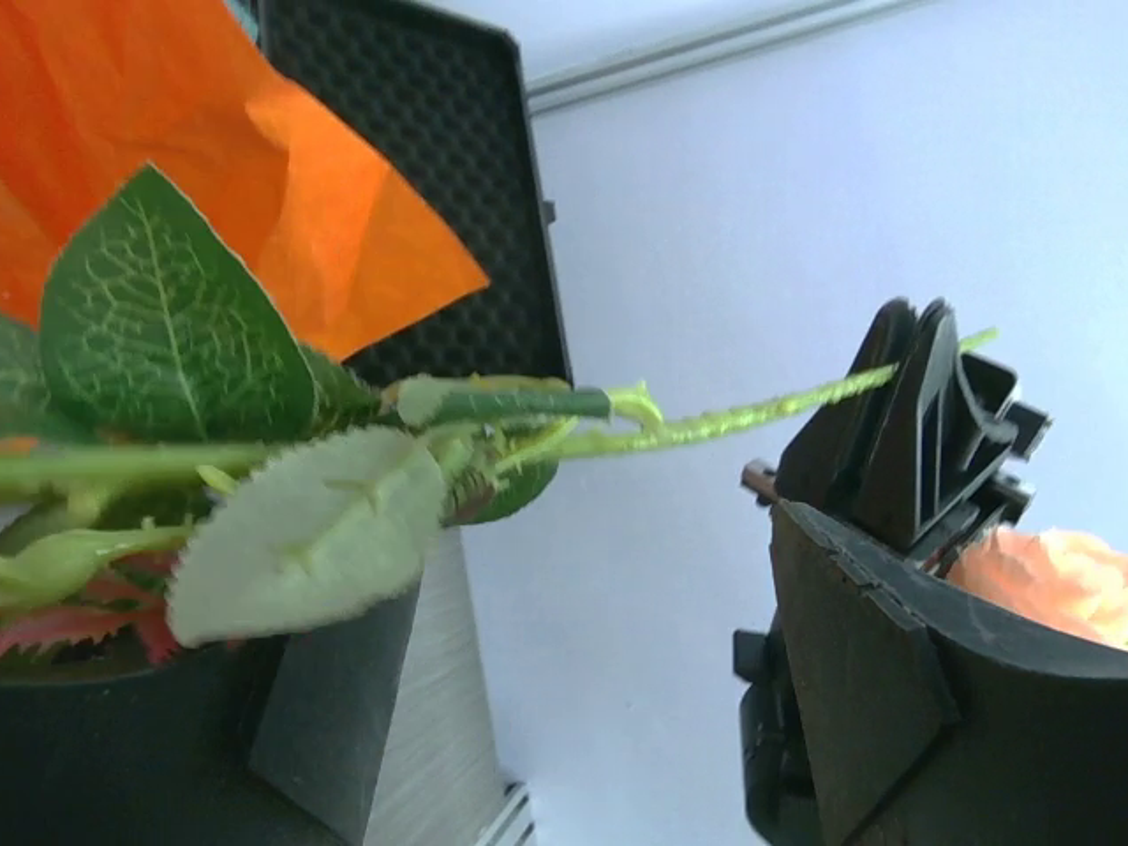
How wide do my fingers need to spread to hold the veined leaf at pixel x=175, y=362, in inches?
About 1.3 inches.
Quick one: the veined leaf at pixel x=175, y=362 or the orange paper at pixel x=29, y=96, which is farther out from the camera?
The orange paper.
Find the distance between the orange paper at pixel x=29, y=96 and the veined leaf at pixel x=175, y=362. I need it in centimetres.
About 11.5 centimetres.
